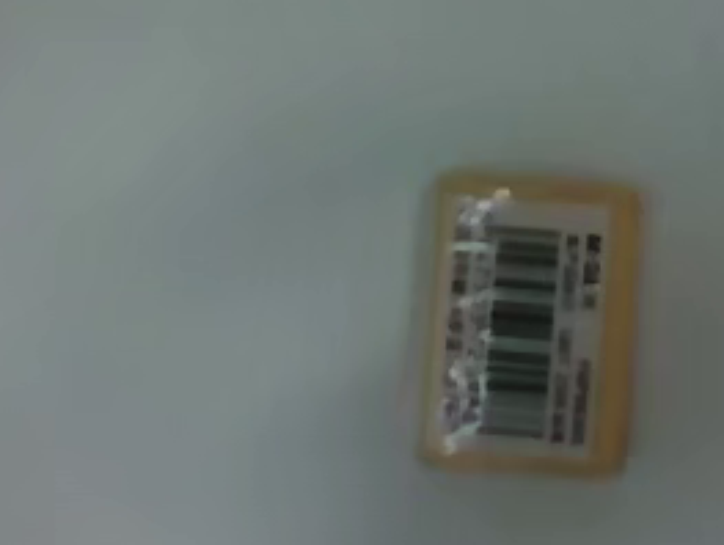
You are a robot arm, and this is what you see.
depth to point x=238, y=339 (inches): 7.4
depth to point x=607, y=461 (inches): 6.9
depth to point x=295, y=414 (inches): 7.4
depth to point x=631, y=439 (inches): 7.3
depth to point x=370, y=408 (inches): 7.4
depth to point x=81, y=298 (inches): 7.5
